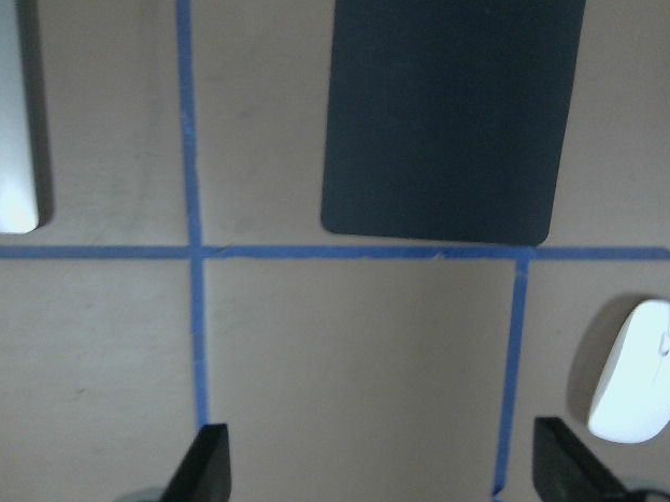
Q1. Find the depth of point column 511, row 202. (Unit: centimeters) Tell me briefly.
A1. Maybe 35.4 cm.

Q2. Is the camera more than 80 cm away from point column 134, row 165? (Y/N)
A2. N

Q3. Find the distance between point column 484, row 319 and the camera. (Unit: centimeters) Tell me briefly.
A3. Roughly 37.5 cm.

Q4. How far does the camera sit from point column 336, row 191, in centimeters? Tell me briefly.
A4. Approximately 35.4 cm.

